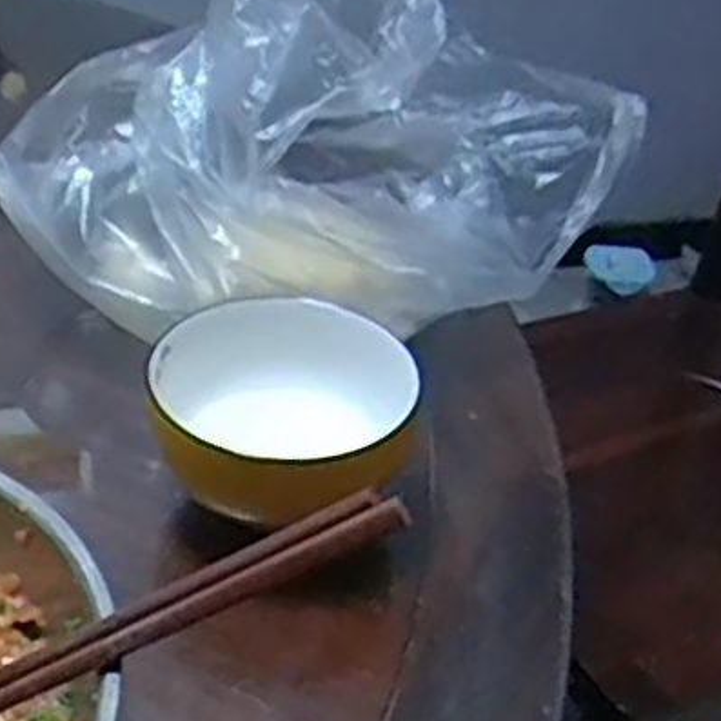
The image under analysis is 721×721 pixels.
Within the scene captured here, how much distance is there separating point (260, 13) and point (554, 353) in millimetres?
749

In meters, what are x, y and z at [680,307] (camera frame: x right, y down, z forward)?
(0.359, -0.058, 1.335)

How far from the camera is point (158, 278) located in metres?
0.568

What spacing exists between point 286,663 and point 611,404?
2.743 feet

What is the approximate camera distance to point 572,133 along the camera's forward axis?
0.712m

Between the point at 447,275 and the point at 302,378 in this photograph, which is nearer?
the point at 302,378

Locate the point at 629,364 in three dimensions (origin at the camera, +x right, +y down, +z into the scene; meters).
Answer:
(0.284, 0.005, 1.247)

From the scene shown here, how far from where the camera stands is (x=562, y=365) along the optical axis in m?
1.239

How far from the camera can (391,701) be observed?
43.6 cm

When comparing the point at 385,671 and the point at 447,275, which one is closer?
the point at 385,671

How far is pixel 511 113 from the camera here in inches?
28.63

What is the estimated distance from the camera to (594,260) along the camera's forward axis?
80.33 inches

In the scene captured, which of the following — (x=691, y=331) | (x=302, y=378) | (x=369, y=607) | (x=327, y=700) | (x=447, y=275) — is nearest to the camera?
(x=327, y=700)

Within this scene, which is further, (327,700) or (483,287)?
(483,287)

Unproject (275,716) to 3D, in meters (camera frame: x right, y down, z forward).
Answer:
(-0.032, 0.135, 0.427)

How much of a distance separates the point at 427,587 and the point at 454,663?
43mm

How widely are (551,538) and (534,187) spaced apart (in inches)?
10.18

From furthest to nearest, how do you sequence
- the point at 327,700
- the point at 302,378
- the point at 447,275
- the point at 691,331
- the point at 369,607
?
the point at 691,331
the point at 447,275
the point at 302,378
the point at 369,607
the point at 327,700

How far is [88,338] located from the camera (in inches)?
24.82

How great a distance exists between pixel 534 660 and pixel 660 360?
2.747 ft

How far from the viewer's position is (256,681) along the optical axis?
0.438 m

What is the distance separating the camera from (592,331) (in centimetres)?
125.7

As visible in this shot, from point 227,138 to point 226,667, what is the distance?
242 mm
